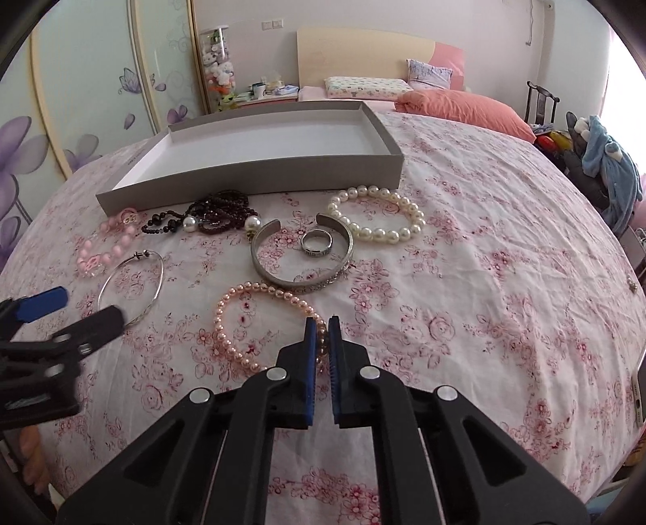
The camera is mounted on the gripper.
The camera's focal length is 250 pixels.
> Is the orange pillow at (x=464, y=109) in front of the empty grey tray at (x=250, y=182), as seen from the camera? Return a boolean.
False
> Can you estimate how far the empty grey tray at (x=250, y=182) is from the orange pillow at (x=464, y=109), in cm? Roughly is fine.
116 cm
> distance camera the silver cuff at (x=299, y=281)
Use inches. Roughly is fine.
6 in
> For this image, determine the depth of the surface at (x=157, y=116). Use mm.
1128 mm
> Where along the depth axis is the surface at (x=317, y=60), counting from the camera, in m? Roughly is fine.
1.54 m
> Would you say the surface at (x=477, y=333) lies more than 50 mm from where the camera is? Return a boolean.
True
